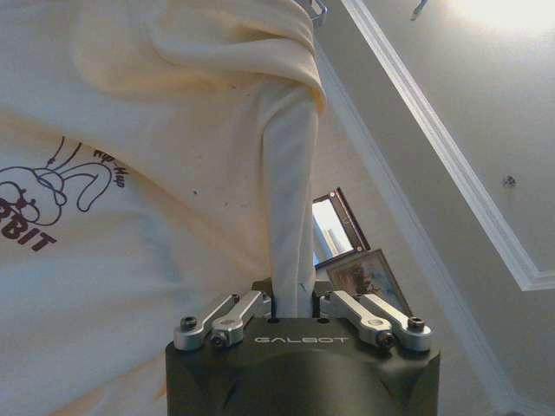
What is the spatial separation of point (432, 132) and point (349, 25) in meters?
1.42

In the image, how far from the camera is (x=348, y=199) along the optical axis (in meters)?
3.77

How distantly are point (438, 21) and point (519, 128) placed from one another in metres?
0.96

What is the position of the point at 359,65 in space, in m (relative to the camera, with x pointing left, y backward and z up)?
(-0.890, -3.496, 1.502)

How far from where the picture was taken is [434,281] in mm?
3455

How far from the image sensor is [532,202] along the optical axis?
7.321ft

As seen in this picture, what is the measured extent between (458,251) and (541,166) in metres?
1.22

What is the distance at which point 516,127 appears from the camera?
2.13 meters

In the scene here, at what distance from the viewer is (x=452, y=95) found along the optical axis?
256.2 cm

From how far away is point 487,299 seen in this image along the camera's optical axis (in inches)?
115.52

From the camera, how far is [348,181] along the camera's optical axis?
151.07 inches

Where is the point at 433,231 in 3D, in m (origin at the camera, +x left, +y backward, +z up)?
(-1.597, -3.381, -0.217)

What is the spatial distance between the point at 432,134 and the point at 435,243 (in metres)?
1.17

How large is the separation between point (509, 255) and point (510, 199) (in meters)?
0.44

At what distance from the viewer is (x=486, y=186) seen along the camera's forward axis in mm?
2586

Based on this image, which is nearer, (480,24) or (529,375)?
(480,24)

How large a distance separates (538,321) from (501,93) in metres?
1.65

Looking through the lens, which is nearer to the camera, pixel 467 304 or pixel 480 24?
pixel 480 24

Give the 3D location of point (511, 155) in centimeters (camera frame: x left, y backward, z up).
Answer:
(-159.5, -225.4, 36.8)

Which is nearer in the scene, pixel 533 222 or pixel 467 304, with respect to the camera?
pixel 533 222

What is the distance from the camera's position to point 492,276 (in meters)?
2.75
